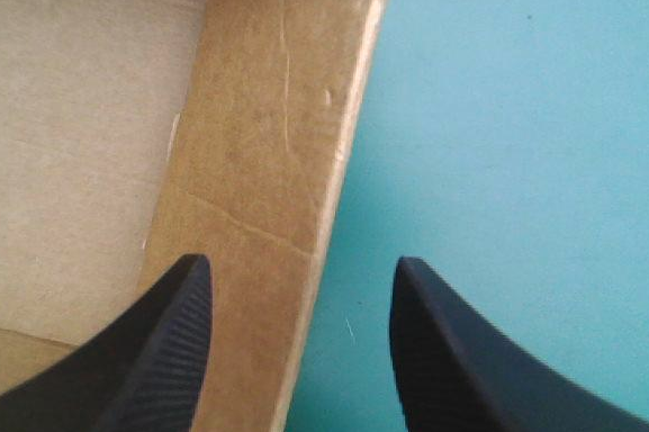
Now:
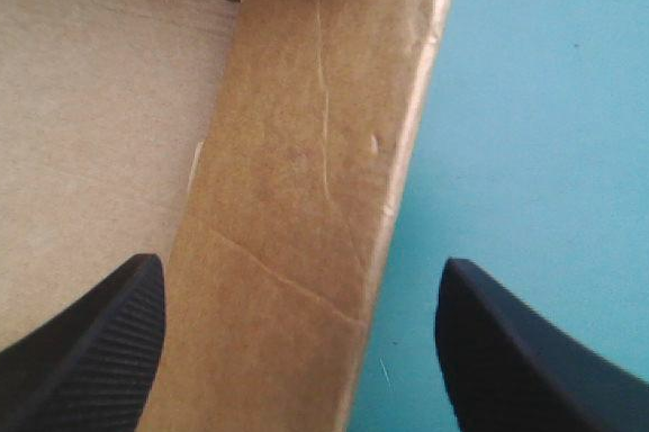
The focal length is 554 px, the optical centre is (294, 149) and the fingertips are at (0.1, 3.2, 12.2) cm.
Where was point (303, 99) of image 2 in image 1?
[267, 63]
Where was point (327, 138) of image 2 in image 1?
[288, 97]
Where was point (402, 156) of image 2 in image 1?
[351, 106]
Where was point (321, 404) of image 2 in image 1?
[280, 329]
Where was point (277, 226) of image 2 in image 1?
[245, 182]
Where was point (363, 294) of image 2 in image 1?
[317, 230]
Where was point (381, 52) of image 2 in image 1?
[335, 11]
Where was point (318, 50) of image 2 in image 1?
[281, 15]
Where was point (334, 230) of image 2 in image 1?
[293, 179]
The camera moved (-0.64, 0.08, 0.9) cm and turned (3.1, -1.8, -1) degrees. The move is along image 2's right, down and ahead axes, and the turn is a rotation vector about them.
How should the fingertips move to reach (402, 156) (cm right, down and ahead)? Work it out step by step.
Same point in image 1: (351, 106)
Lens distortion: small
With the camera's turn undone = (351, 106) rotated by (-3.1, 1.8, 1) degrees = (369, 137)
Shift in x = 369 − 402 = -33 px
Pixels from centre = 369 − 294 = 75 px
Depth = (focal length × move right − pixels from centre × move ahead) / shift = (554 × (-0.64) − 75 × 0.9) / (-33) = (-354.56 − 67.5) / (-33) = -422.06 / (-33) = 12.8 cm
Right of the camera = (x − centre x) × depth / focal length = (402 − 294) × 12.8 / 554 = 2.5 cm
Down from the camera = (y − centre y) × depth / focal length = (156 − 149) × 12.8 / 554 = 0.2 cm
Offset = (right, down, depth) − fingertips = (2.5, 0.2, 12.8) − (0.1, 3.2, 12.2) = (2.4, -3.0, 0.6) cm
Between the fingers? no
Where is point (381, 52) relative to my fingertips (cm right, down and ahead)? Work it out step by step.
Same point in image 1: (335, 11)
Lens distortion: small
With the camera's turn undone = (335, 11) rotated by (-3.1, 1.8, 1) degrees = (354, 43)
Shift in x = 354 − 381 = -27 px
Pixels from centre = 354 − 294 = 60 px
Depth = (focal length × move right − pixels from centre × move ahead) / shift = (554 × (-0.64) − 60 × 0.9) / (-27) = (-354.56 − 54) / (-27) = -408.56 / (-27) = 15.1 cm
Right of the camera = (x − centre x) × depth / focal length = (381 − 294) × 15.1 / 554 = 2.4 cm
Down from the camera = (y − centre y) × depth / focal length = (52 − 149) × 15.1 / 554 = -2.6 cm
Offset = (right, down, depth) − fingertips = (2.4, -2.6, 15.1) − (0.1, 3.2, 12.2) = (2.3, -5.8, 2.9) cm
Between the fingers? no
